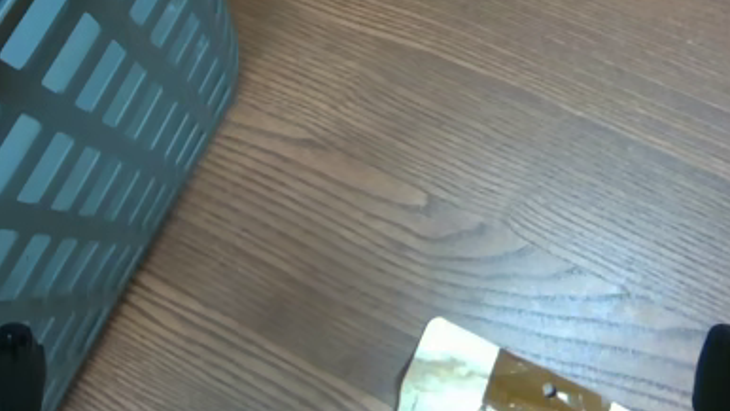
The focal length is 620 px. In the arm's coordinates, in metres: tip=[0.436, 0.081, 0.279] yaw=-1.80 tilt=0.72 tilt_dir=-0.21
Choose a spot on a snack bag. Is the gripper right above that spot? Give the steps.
Snack bag: pixel (479, 396)
Going straight down, the gripper lands at: (370, 325)
Gap right in the picture ≈ 0.062 m
Gap up in the picture ≈ -0.039 m
Picture right, in the arm's axes = (cos(yaw), sin(yaw)) = (cos(-1.80), sin(-1.80)) = (-0.227, -0.974)
Picture up, in the arm's axes = (-sin(yaw), cos(yaw)) = (0.974, -0.227)
Move = gap right × picture right + gap up × picture up = 0.062 × (-0.227, -0.974) + (-0.039) × (0.974, -0.227) = (-0.052, -0.052) m
Target = tip + move = (0.436, 0.081) + (-0.052, -0.052) = (0.384, 0.029) m
Distance to move = √((-0.052)² + (-0.052)²) = 0.074 m
Lined up (within 0.02 m)? 0.074 ≥ 0.02, so no
